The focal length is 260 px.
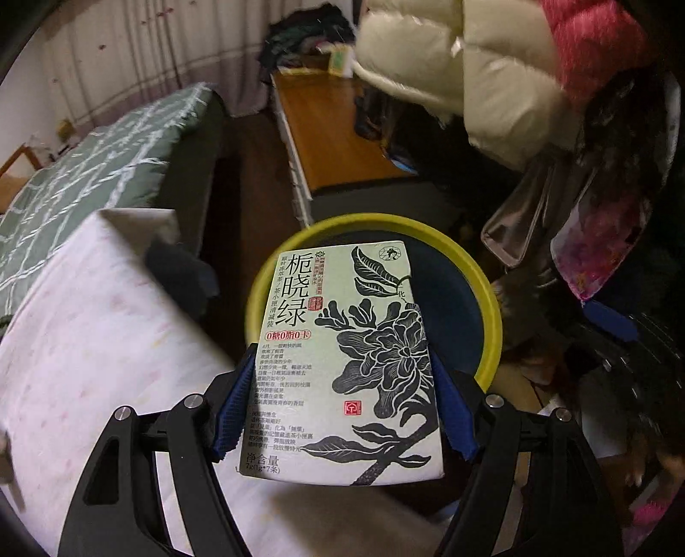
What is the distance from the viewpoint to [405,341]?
0.317 feet

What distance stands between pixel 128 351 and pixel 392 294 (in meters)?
0.191

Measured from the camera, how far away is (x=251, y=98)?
207.9cm

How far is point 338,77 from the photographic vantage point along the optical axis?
44.48 inches

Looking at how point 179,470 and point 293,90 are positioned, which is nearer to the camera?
point 179,470

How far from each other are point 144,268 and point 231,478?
0.203 m

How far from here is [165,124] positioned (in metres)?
0.822

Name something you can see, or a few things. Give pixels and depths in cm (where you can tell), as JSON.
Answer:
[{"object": "green quilt", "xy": [86, 172]}, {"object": "pale green tea box", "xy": [343, 343], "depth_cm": 9.8}, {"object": "wooden desk", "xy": [334, 137], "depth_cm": 66.5}, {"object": "yellow-rimmed dark bin", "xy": [492, 309], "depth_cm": 22.5}, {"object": "white dotted cloth", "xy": [86, 343]}]

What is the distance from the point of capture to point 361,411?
0.270 ft

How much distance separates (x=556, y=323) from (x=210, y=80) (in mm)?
2987

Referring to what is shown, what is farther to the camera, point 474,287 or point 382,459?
point 474,287

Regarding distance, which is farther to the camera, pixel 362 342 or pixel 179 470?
pixel 362 342

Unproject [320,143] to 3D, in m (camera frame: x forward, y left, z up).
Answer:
(0.645, 0.051, 0.379)

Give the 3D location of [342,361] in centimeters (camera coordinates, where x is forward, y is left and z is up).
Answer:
(9.4, -0.1, -2.9)

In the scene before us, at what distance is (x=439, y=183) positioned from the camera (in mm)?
400

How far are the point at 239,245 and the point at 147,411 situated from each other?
123.1cm

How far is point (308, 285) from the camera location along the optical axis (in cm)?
11.7

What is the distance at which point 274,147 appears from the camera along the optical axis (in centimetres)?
181.9
